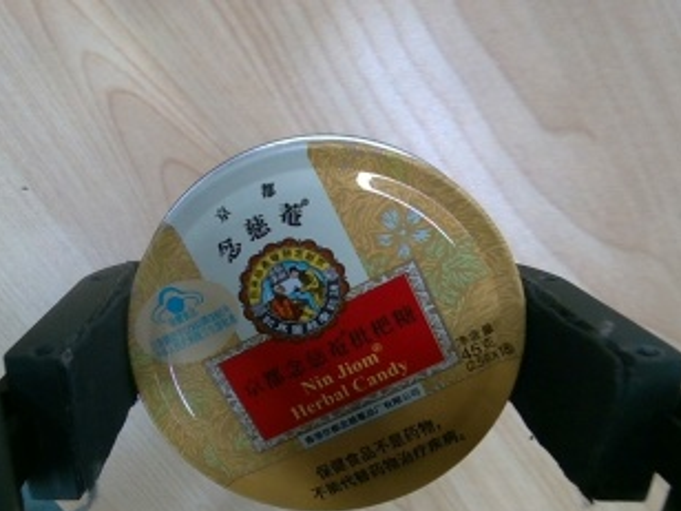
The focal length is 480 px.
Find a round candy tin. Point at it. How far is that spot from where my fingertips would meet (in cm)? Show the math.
Where the fingertips would meet: pixel (315, 293), depth ≈ 11.2 cm
Round candy tin: pixel (323, 321), depth ≈ 7.8 cm
Ahead = object depth − fingertip depth = 7.8 − 11.2 = -3.4 cm
Right of the fingertips ≈ -0.1 cm
Down from the fingertips ≈ 0.3 cm
Straight-line distance = √(ahead² + right² + down²) = √((-3.4)² + (-0.1)² + 0.3²) = 3.4 cm
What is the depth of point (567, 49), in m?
0.161
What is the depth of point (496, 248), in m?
0.077
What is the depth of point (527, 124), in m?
0.166
